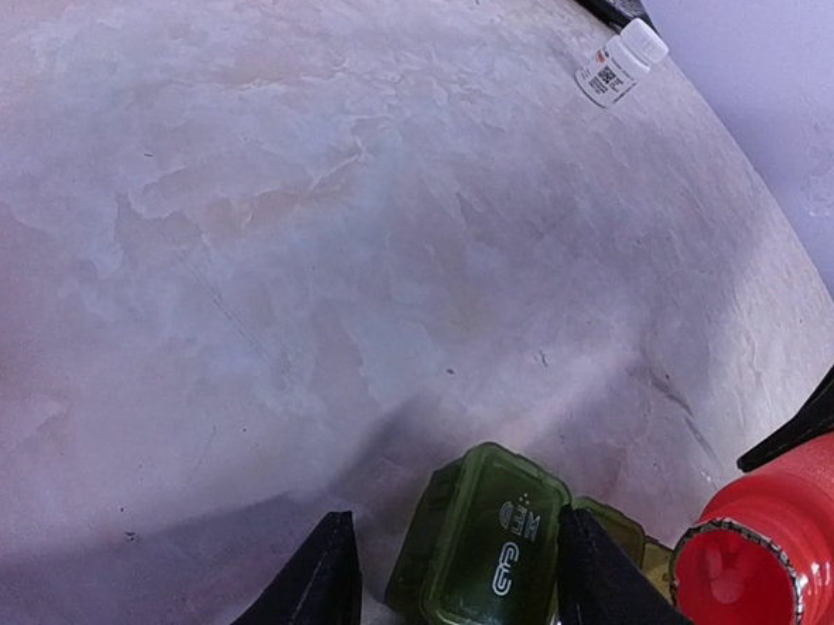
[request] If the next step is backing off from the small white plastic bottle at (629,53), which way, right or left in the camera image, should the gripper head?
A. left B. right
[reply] A.
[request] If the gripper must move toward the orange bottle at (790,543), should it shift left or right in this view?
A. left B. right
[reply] B.
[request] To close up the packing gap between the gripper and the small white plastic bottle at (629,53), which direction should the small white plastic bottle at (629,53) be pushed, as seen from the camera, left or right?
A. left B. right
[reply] A.
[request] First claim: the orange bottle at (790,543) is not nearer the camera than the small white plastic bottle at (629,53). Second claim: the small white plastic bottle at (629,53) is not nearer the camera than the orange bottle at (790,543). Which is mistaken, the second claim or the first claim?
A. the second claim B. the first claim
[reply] B.
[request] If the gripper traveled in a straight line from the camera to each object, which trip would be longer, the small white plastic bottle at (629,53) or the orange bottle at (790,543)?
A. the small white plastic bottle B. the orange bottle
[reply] A.
